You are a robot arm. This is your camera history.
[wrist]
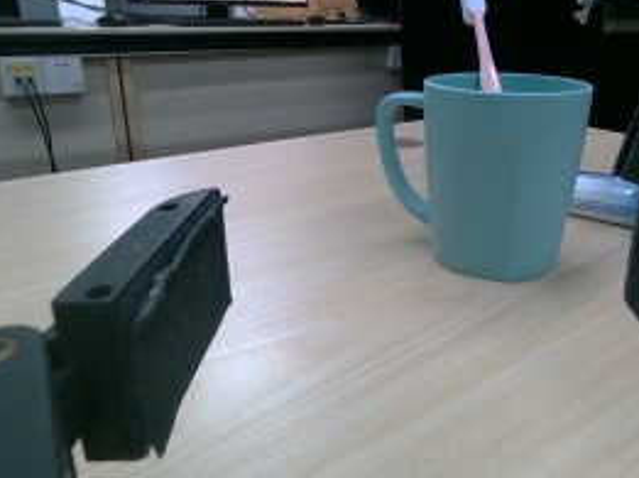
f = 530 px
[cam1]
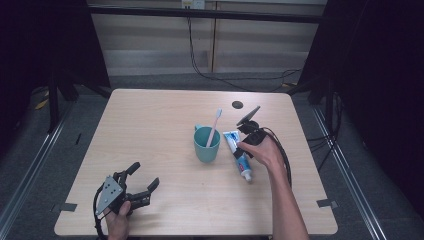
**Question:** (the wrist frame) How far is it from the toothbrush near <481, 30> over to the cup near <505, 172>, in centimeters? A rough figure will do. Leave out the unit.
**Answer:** 11

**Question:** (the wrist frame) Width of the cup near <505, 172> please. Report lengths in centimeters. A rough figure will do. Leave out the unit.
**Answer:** 11

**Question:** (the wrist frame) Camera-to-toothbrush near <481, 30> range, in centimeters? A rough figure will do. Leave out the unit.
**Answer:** 32

